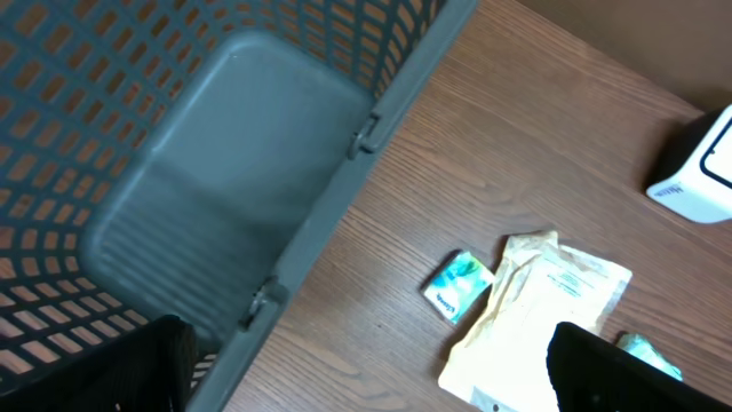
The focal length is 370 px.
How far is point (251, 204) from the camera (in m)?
0.442
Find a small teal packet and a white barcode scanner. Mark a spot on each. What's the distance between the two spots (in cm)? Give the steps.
Small teal packet: pixel (459, 284), depth ≈ 42.9 cm
White barcode scanner: pixel (692, 176), depth ≈ 42.4 cm
Gap in the image plane ≈ 29.7 cm
Depth gap = 42.9 − 42.4 = 0.5 cm
Total distance = √(gap in the image plane² + depth gap²) = √(29.7² + 0.5²) = 29.7 cm
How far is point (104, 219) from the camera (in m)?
0.421
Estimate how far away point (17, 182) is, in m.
0.324
